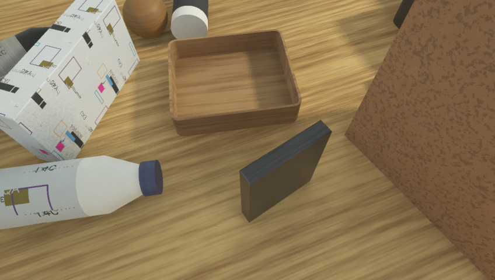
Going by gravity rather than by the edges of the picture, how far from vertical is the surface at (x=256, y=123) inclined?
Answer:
0 deg
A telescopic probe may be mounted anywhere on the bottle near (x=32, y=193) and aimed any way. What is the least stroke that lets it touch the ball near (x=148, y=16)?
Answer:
16.5 centimetres
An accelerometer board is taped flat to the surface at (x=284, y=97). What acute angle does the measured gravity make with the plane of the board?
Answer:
90 deg
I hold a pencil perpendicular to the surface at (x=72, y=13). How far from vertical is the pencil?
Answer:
0 deg
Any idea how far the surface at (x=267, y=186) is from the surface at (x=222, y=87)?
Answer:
16.0 centimetres
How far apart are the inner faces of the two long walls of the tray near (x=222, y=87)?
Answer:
10.4 centimetres
